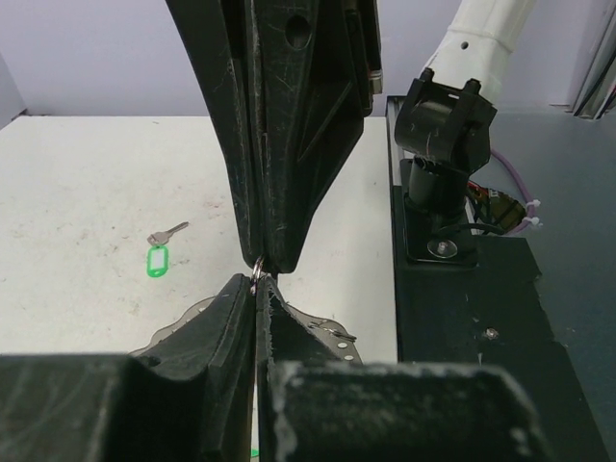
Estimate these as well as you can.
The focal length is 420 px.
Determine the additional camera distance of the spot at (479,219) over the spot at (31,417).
Something like 47.6 cm.
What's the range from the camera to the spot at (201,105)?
Somewhere near 78.4 cm.
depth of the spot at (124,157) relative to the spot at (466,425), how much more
Around 60.6 cm deeper.
